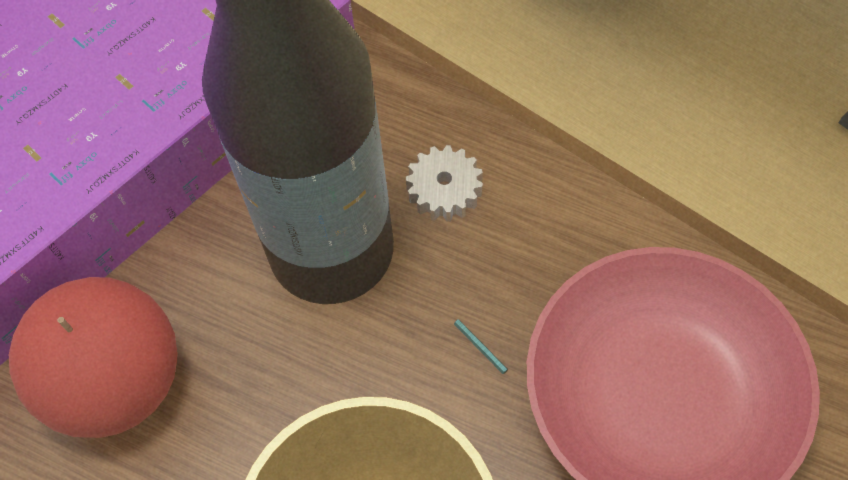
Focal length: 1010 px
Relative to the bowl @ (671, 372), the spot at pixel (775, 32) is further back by 68 mm.
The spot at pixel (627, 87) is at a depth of 500 mm.
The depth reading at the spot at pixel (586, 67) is 506 mm.
